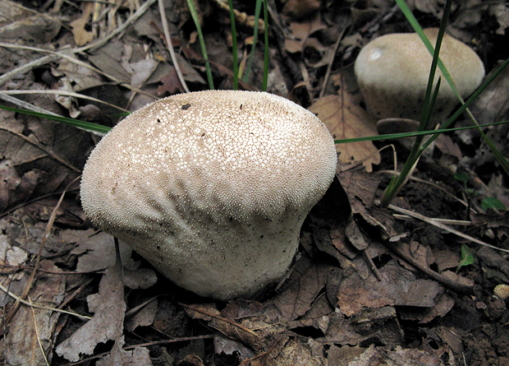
* **depth at the large white puffball mushroom at <212, 187>:** 5.2 inches
* **the thin twig at <38, 257> camera range:** 6.7 inches
* **the decaying leaf fragment at <101, 318> depth:** 6.3 inches
* **the surface at <132, 204> compared to the surface at <38, 69>, nearer:** the surface at <132, 204>
